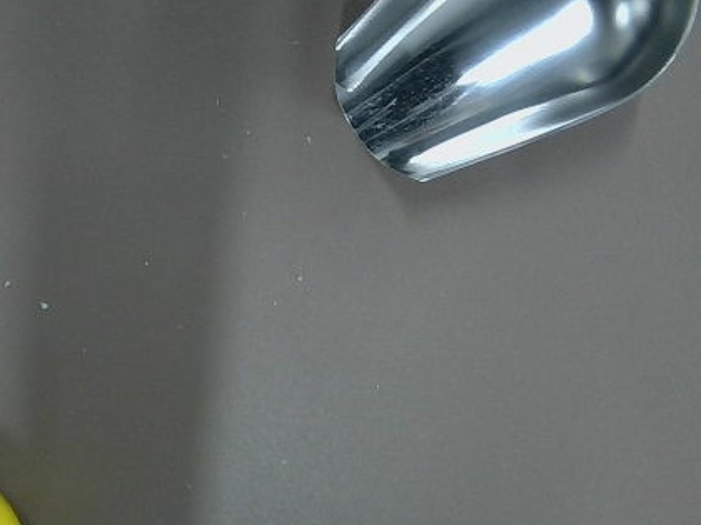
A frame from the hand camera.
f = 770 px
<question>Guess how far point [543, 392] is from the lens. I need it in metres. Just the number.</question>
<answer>0.360</answer>
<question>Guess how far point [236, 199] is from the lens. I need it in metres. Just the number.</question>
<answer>0.345</answer>
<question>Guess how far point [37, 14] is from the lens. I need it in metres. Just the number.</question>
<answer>0.332</answer>
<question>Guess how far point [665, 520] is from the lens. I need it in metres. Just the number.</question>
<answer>0.370</answer>
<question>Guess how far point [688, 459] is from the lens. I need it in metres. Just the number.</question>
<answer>0.366</answer>
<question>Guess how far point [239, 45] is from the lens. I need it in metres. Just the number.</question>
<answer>0.335</answer>
